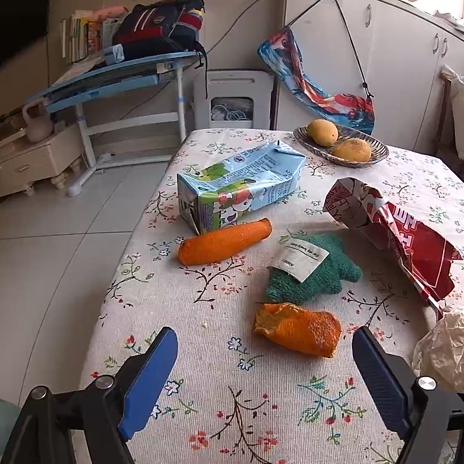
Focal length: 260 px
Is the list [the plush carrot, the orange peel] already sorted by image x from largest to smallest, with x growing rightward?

no

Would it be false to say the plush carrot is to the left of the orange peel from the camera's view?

no

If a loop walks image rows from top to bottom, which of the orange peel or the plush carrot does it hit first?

the plush carrot

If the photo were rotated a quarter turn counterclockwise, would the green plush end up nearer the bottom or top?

top

